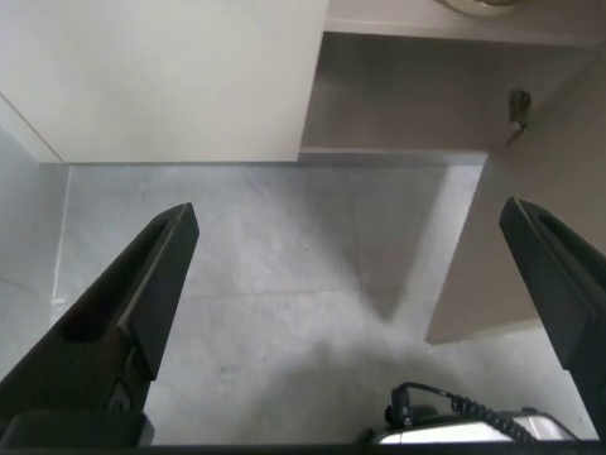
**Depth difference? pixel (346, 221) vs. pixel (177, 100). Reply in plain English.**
By about 28.1 cm.

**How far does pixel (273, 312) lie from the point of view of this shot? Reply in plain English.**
Around 75.7 cm.

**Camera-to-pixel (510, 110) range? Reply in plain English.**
Looks like 73.6 cm.

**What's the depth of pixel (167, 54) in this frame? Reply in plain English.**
47.0 cm or so.

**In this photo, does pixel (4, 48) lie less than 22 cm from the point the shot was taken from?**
no

